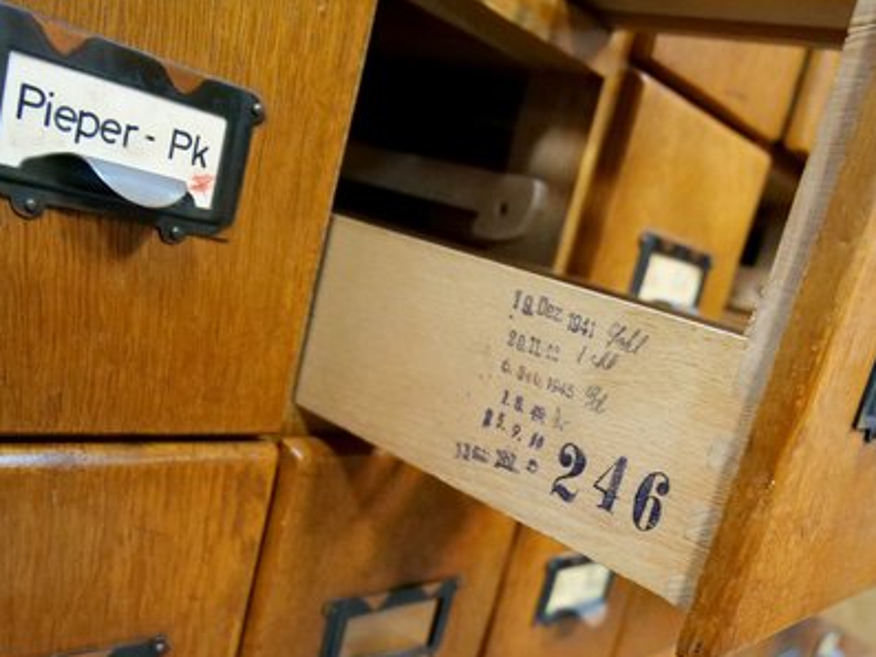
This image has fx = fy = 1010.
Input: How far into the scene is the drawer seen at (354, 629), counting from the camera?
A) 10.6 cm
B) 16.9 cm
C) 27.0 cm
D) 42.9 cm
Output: D
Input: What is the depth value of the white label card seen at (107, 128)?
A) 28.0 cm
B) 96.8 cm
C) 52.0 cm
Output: A
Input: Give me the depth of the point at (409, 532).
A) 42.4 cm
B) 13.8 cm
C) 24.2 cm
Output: A
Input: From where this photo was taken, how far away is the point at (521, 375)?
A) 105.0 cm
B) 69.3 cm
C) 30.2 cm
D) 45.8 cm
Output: C
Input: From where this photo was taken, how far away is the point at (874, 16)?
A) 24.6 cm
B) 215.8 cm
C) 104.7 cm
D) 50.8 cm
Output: A
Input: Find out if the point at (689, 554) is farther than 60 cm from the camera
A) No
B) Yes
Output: A
